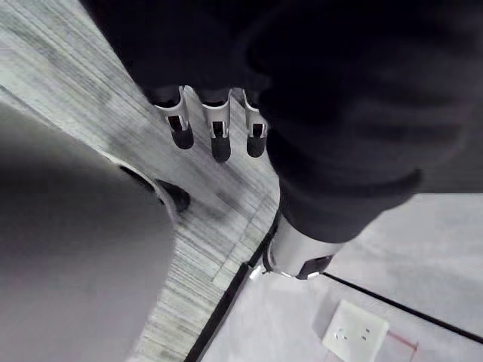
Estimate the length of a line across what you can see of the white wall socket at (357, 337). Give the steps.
Real span ≈ 7.4 cm
Edge pixels: (330, 324), (379, 347)
Apparent span = √((379 - 330)² + (347 - 324)²) = 54 px
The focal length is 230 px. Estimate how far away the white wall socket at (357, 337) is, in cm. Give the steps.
Depth = focal length × real span / apparent span = 230 × 7.4 / 54 = 31.5 cm
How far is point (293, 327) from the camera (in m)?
0.41
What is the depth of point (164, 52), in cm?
6.5
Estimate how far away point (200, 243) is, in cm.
59.8
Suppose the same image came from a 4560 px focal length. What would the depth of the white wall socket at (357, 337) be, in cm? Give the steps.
Depth = focal length × real span / apparent span = 4560 × 7.4 / 54 = 624.9 cm
